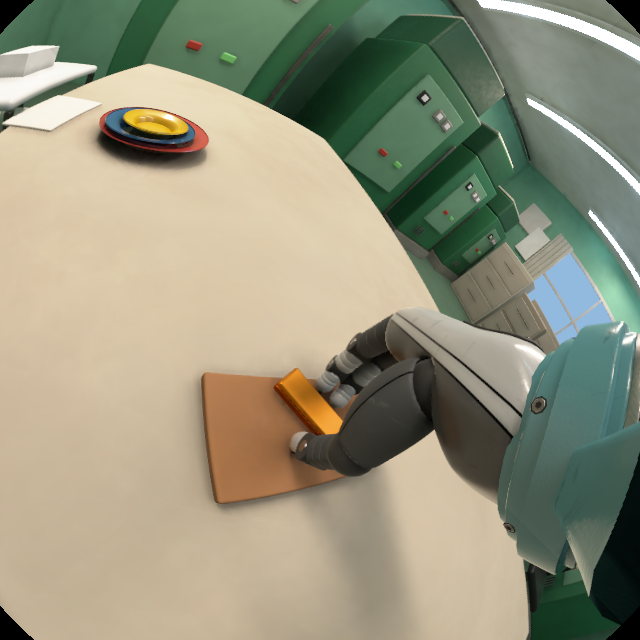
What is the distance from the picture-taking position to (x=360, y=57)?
164.5 centimetres

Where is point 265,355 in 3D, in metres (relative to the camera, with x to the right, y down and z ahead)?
(-0.042, 0.027, 0.194)

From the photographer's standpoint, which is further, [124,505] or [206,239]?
[206,239]

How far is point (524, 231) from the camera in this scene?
161.38 inches

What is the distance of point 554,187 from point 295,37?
5.925m

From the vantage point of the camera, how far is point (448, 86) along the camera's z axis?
4.648 ft

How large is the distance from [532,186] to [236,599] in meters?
6.876

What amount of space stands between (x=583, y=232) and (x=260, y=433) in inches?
248.27

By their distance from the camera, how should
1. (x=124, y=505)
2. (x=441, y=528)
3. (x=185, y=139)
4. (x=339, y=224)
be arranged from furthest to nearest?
(x=339, y=224) > (x=185, y=139) > (x=441, y=528) > (x=124, y=505)

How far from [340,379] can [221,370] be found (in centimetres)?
8.4

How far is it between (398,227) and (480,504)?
11.338ft

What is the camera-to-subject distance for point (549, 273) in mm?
3644

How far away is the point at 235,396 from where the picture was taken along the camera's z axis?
15.0cm

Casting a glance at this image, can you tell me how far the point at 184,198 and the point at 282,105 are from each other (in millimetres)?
3481

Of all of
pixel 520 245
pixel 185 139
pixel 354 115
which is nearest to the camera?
pixel 185 139

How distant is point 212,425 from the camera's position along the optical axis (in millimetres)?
131

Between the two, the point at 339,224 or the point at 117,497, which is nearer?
the point at 117,497

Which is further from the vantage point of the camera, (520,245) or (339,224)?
(520,245)

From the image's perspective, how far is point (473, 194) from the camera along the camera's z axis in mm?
2853

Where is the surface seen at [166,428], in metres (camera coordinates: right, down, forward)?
(-0.087, 0.062, 0.120)

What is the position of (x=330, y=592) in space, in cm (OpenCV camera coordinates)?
(0.7, 18.7, 10.6)

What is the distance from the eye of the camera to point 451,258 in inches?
160.90

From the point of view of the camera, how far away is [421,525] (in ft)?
0.604
